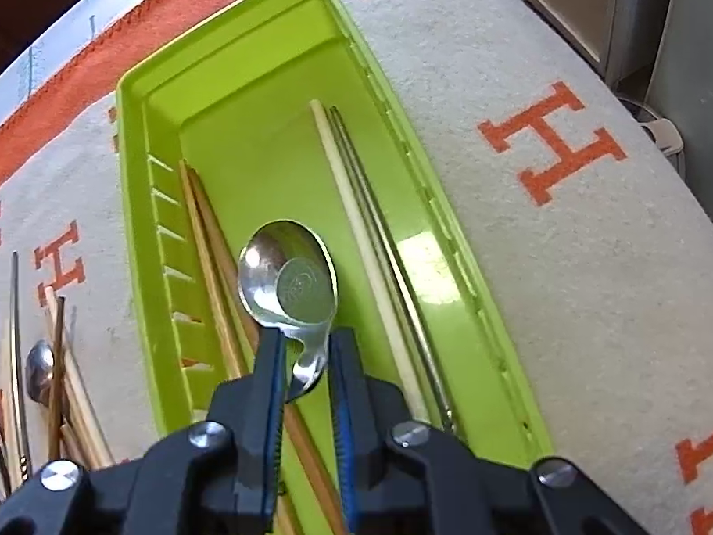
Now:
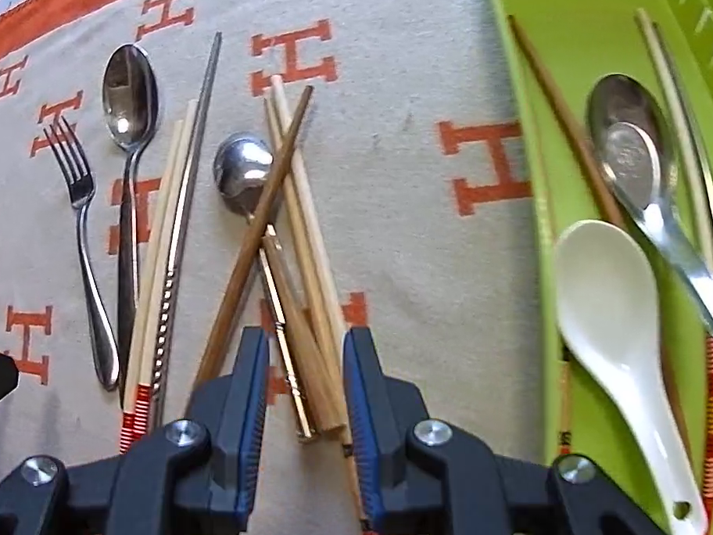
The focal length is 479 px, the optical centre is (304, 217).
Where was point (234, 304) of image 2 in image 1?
hidden
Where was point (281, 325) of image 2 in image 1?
hidden
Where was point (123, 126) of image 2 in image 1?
out of view
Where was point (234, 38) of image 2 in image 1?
[25, 255]
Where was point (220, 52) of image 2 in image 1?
[18, 269]
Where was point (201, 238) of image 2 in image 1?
[33, 432]
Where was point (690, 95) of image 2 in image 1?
[379, 178]
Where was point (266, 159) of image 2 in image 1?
[52, 363]
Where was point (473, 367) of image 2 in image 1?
hidden
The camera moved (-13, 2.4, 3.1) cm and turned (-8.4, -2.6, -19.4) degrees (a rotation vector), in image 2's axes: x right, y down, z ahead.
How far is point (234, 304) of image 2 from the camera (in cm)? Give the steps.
Same point in image 1: hidden, so can't triangulate
Depth ≈ 19.7 cm
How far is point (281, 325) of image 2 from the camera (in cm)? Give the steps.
Same point in image 1: hidden, so can't triangulate
Depth ≈ 18.8 cm
